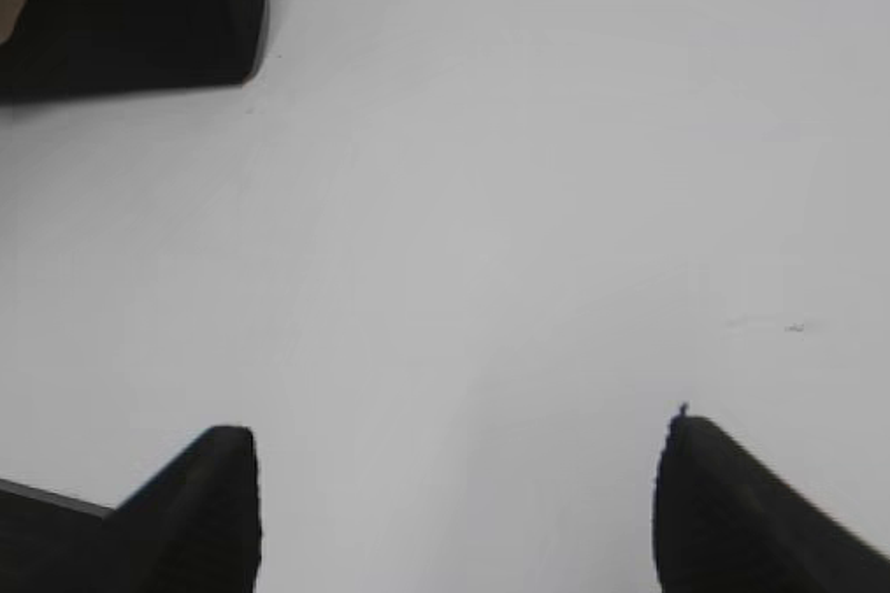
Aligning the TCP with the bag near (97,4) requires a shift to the left.
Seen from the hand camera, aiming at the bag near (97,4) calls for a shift up.
